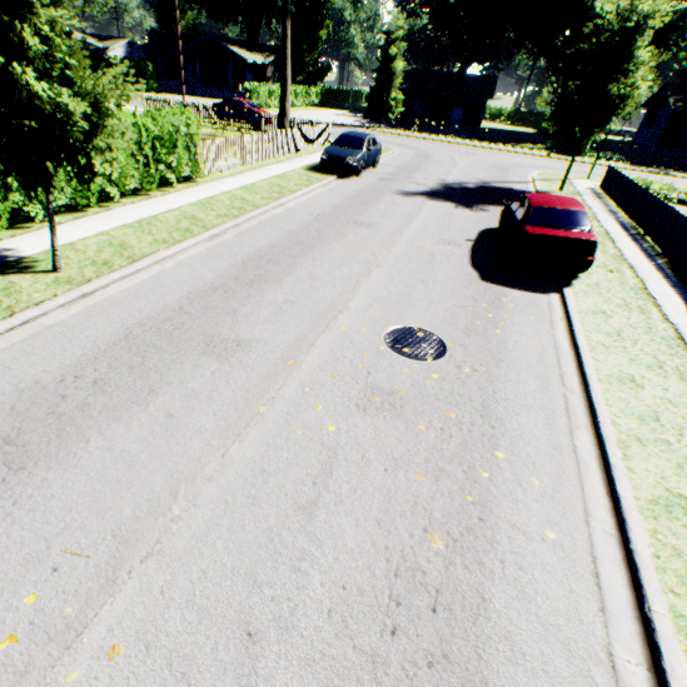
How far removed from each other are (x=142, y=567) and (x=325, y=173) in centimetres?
1808

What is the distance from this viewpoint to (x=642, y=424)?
19.5ft

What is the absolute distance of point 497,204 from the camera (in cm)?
1749

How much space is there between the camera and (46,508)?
380cm

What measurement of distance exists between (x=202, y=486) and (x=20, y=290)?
5583mm

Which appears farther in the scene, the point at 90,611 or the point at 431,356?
the point at 431,356

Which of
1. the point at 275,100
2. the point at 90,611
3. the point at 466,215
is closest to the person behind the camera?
the point at 90,611

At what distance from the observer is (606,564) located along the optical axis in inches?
164

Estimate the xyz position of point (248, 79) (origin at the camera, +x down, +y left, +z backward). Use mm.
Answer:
(-37023, 13462, -56156)

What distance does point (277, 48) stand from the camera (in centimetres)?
5688

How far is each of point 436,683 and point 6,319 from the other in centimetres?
744

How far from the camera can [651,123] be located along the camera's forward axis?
159 feet

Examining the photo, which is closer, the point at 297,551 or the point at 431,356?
the point at 297,551

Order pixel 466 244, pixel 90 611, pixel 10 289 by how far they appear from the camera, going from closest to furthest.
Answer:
1. pixel 90 611
2. pixel 10 289
3. pixel 466 244

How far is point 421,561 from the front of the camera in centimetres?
390

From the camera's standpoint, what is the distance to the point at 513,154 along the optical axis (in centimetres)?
3393

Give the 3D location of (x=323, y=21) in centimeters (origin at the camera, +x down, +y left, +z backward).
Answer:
(-4617, 301, -5813)

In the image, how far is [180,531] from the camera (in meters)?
3.80

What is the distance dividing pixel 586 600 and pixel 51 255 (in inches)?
410

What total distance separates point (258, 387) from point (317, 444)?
1.33m

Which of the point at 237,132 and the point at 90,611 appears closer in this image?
the point at 90,611

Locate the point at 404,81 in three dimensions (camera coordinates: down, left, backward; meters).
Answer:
(-31.48, -7.27, -49.11)

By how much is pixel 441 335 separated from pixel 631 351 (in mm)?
3584
